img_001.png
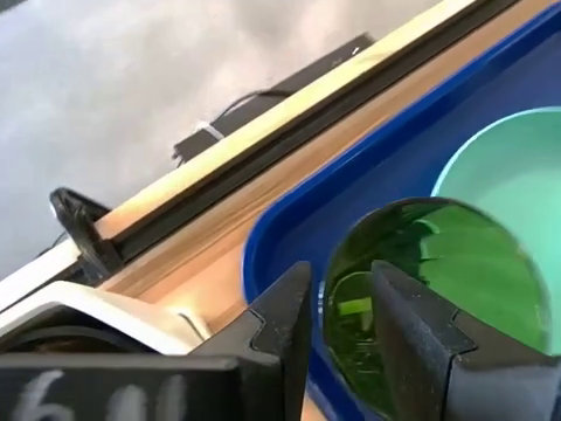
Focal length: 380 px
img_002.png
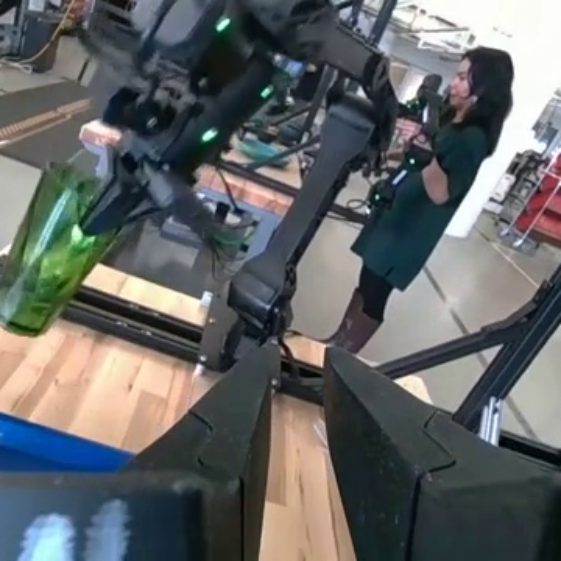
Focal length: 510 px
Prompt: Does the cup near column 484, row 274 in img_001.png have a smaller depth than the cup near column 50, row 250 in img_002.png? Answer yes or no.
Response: yes

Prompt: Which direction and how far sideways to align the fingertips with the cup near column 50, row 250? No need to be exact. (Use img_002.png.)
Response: left by 8 inches

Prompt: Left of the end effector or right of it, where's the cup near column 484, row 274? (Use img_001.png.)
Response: right

